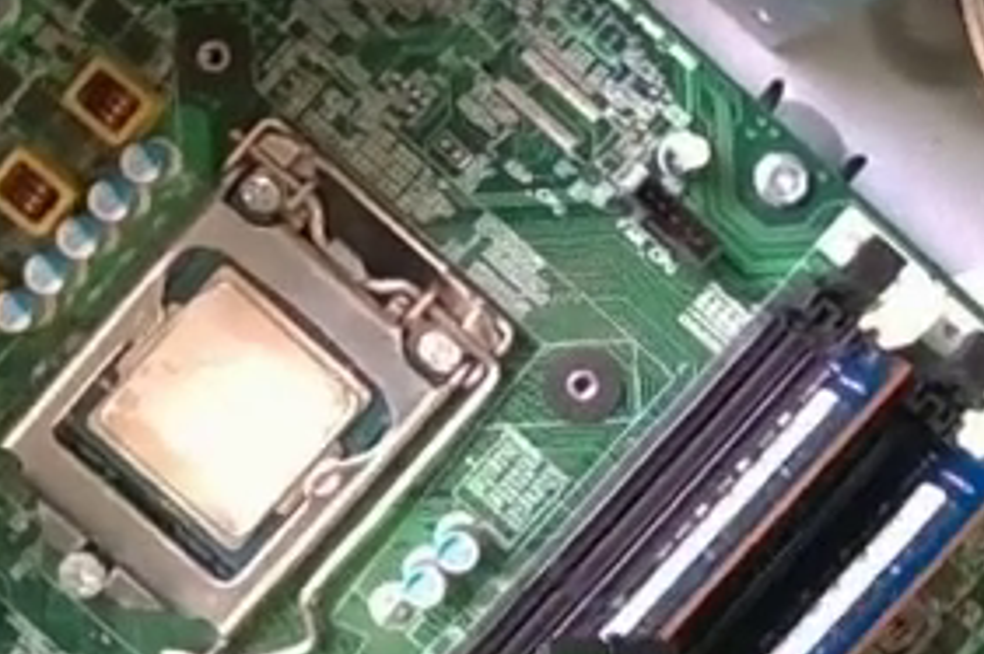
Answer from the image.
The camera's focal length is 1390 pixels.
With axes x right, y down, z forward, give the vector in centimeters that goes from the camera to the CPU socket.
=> (-2.9, 1.3, 20.7)
